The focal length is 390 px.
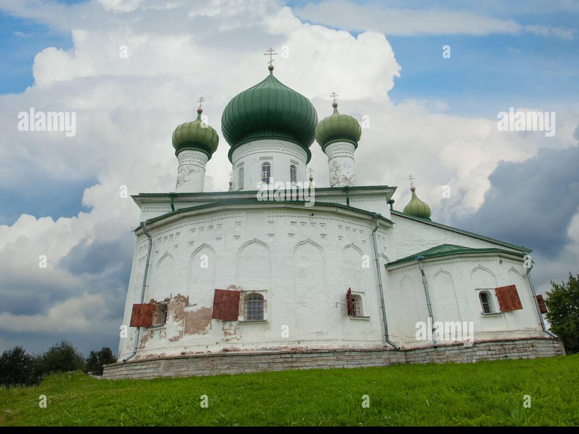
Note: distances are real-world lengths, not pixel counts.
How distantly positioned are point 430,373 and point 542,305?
29.1 feet

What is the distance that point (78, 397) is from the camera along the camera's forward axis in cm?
889

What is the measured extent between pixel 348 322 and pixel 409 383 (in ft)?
20.1

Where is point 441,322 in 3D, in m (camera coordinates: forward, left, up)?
(14.64, -5.75, -4.00)

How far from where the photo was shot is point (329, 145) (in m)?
21.1

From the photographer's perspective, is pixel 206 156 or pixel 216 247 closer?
pixel 216 247

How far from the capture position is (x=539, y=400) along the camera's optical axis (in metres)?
5.84

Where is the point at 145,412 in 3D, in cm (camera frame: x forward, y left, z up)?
(646, 243, -328)

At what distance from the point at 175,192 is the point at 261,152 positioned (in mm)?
4884

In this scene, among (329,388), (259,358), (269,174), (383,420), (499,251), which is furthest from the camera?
(269,174)

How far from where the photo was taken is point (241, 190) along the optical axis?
19.8 m

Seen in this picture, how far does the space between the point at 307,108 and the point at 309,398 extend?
16.7m

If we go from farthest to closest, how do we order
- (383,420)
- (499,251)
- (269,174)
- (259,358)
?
(269,174) → (499,251) → (259,358) → (383,420)

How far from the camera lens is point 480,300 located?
14.7 m

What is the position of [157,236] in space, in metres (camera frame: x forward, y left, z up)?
(16.02, 5.52, -0.80)

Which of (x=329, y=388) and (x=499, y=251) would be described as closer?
(x=329, y=388)

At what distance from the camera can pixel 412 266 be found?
16.0 meters

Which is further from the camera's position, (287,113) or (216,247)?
(287,113)

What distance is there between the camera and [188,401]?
7.14m

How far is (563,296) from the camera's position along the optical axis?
28.3 m

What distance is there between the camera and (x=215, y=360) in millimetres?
12406

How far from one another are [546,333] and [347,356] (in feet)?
25.9

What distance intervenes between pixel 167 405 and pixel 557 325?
1157 inches
